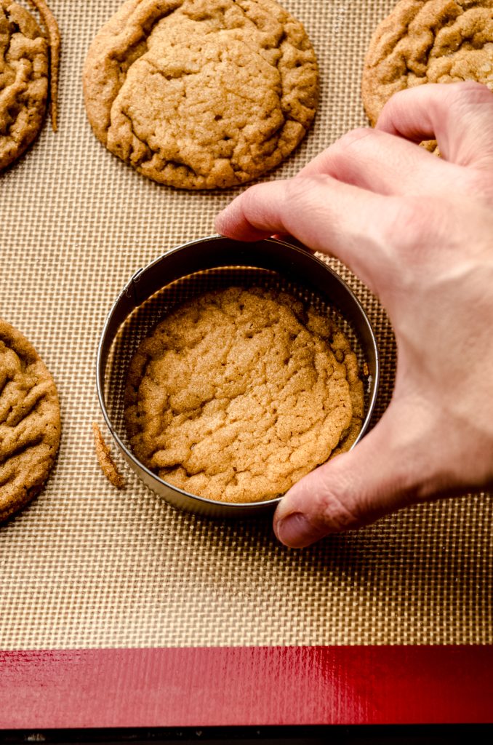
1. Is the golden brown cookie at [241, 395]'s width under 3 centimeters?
no
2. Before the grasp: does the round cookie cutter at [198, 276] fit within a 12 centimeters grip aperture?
yes
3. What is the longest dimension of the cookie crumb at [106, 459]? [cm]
2.3 centimeters
